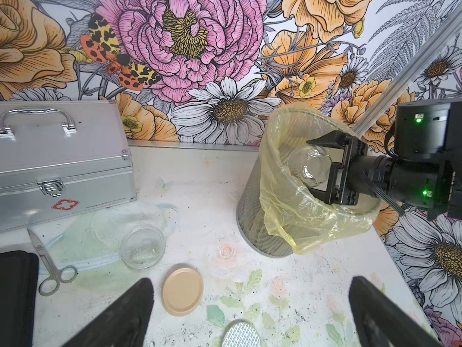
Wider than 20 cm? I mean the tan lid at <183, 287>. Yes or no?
No.
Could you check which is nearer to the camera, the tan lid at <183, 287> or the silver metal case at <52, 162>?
The silver metal case.
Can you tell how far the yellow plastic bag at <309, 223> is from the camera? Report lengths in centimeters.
30.7 cm.
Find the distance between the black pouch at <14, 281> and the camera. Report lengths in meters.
0.329 m.
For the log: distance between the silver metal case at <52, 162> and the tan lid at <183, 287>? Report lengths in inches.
12.2 in.
